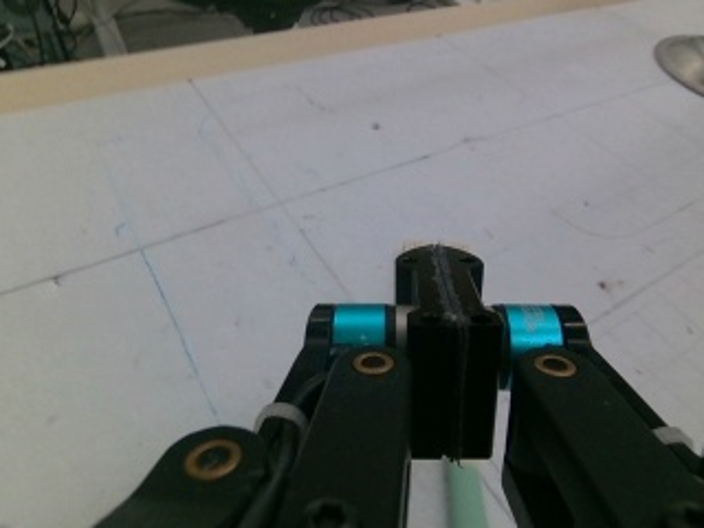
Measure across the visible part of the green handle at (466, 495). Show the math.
Actual size: about 1.1 cm
Opposite edges: (447, 495), (482, 495)
Size in pixels = 482 - 447 = 35 px
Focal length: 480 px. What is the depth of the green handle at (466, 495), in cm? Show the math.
Distance = focal length * actual size / size in pixels = 480 * 1.1 / 35 = 15.1 cm
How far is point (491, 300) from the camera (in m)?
0.205
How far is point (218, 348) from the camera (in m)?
0.176
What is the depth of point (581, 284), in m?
0.218
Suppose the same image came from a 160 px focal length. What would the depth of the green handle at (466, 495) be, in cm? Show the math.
Distance = focal length * actual size / size in pixels = 160 * 1.1 / 35 = 5.0 cm
